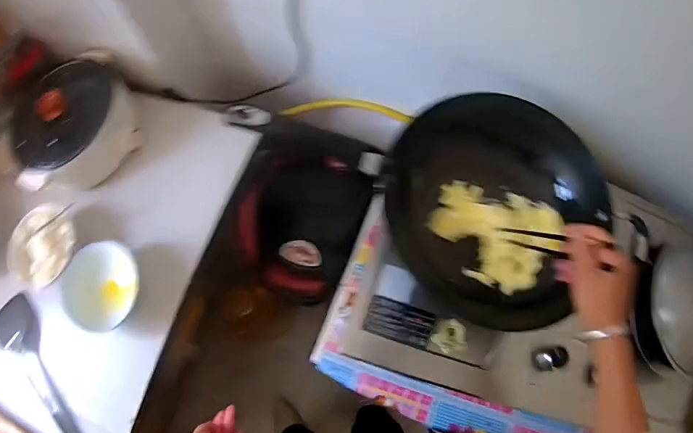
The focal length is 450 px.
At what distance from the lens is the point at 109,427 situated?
1.953 ft

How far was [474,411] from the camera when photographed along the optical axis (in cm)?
69.7

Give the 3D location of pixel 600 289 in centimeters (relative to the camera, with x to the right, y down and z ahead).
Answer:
(24.3, 6.3, 37.5)

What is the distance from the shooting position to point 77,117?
65.7 cm

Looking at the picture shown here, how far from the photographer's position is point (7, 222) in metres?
0.70

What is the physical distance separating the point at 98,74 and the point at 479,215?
661 mm

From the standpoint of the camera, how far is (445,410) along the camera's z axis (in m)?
0.70

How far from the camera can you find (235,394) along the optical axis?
3.808 feet

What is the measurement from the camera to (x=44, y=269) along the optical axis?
0.62 m

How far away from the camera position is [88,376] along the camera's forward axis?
60.9cm

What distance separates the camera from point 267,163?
116.9 centimetres

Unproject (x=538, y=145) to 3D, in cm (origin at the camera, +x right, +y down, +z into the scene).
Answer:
(26.1, -10.2, 57.1)

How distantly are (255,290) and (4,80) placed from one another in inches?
31.17

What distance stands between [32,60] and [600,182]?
0.96m

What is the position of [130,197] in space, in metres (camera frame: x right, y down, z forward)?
(-0.380, -0.041, 0.729)
